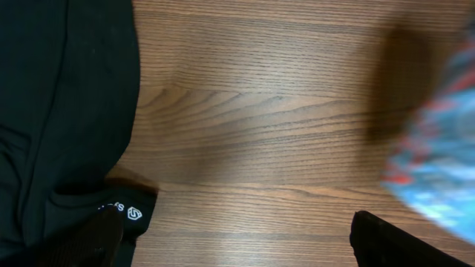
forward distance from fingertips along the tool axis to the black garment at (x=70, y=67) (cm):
21.5
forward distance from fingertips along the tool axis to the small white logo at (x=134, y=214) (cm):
16.1
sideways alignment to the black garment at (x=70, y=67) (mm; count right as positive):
-198
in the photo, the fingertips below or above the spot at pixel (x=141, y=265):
above
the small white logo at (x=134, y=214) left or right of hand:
left
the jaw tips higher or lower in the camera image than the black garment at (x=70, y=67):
lower
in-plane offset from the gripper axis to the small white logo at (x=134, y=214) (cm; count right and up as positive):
-13.4, -15.8
